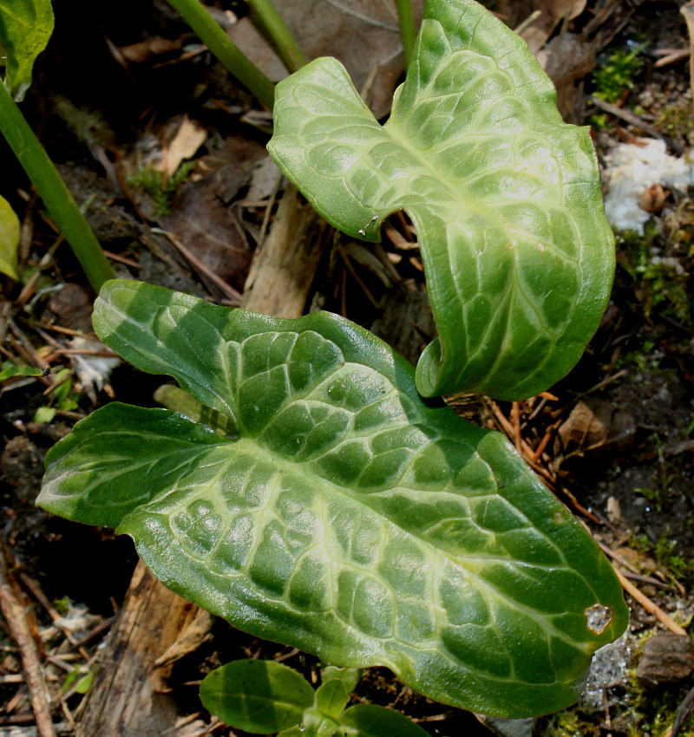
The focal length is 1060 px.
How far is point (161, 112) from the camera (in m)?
0.403
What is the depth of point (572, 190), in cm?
25.7
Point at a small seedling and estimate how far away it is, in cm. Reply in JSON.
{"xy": [296, 703], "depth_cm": 29.0}
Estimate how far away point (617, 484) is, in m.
0.332
